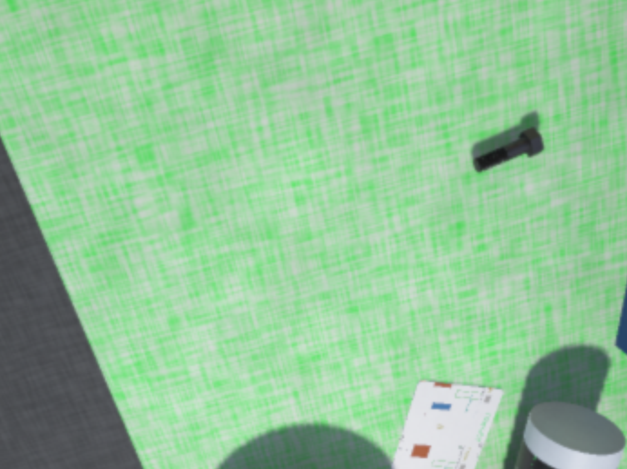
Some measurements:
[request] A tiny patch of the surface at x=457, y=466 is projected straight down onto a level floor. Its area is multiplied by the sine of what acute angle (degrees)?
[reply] ~90 degrees.
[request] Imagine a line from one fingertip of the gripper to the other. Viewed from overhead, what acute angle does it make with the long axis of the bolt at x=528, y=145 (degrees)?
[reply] ~23 degrees.
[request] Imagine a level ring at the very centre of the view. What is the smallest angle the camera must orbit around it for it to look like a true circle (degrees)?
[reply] ~21 degrees.
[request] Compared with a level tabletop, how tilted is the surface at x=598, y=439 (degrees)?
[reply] ~90 degrees.
